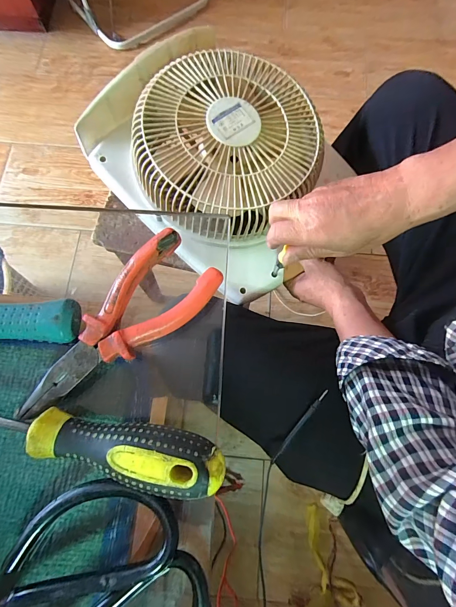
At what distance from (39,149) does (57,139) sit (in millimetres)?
64

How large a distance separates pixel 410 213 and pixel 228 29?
116.2 cm

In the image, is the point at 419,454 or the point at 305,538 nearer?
the point at 419,454

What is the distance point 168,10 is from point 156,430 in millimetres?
1517

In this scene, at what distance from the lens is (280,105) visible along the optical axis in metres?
0.42

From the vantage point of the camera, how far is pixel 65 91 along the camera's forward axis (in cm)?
100.0

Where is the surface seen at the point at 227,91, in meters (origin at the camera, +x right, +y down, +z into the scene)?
(-0.001, -0.285, 0.413)

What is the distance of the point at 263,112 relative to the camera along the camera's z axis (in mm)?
413

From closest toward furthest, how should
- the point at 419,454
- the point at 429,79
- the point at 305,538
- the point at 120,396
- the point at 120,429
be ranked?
the point at 120,429
the point at 120,396
the point at 419,454
the point at 429,79
the point at 305,538

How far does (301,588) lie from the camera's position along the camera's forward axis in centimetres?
60.0

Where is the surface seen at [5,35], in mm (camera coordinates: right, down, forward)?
(-767, -921, 1056)

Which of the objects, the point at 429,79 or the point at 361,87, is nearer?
the point at 429,79

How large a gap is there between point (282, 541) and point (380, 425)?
1.824 feet

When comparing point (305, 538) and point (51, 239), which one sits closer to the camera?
point (305, 538)

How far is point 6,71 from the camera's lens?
103.2cm

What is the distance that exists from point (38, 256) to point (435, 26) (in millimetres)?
1509

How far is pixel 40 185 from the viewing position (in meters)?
0.94

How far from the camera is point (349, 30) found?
1.08m

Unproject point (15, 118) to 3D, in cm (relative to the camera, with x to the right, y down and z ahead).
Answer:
(-68.5, -59.6, 99.0)

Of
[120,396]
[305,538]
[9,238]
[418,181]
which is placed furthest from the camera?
[9,238]

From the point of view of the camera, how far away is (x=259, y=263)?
450 mm

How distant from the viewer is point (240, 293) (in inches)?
17.36

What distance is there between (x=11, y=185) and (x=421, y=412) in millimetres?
1145
